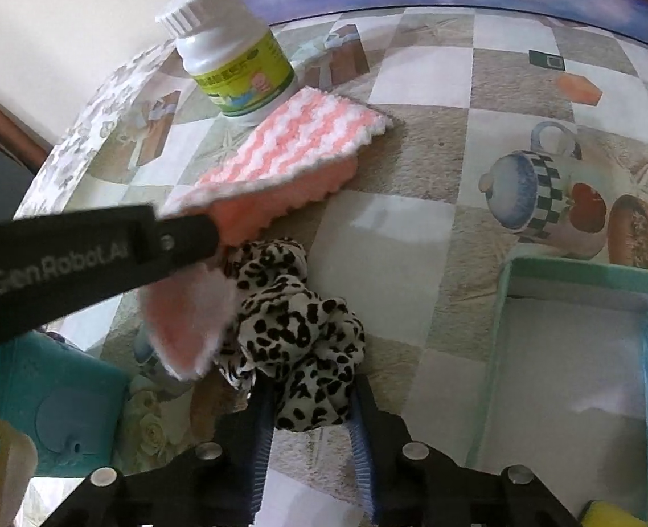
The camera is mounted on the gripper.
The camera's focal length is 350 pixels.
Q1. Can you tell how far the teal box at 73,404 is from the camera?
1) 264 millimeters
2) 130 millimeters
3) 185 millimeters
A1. 2) 130 millimeters

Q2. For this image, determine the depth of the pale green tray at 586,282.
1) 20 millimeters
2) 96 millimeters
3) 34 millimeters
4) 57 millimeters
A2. 2) 96 millimeters

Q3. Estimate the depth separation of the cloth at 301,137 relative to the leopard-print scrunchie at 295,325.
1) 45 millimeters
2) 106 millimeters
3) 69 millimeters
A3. 3) 69 millimeters

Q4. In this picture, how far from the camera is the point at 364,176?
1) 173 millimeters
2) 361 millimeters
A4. 1) 173 millimeters

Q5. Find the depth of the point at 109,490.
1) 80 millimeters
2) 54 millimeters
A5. 2) 54 millimeters

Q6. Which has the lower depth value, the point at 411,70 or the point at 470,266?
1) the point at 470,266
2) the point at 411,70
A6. 1) the point at 470,266

